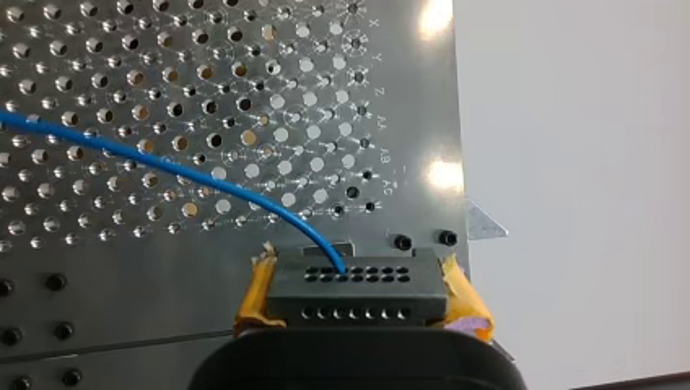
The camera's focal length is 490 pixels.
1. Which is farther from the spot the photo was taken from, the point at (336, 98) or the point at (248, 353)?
the point at (336, 98)
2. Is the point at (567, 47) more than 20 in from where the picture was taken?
no
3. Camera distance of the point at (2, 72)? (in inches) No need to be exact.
11 in
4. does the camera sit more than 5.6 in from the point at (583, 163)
yes
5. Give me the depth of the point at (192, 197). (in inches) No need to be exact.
12 in
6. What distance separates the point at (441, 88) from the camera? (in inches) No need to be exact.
12 in
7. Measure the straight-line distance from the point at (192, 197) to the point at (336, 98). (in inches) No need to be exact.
4 in
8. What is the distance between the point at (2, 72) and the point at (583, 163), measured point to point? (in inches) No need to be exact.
15 in
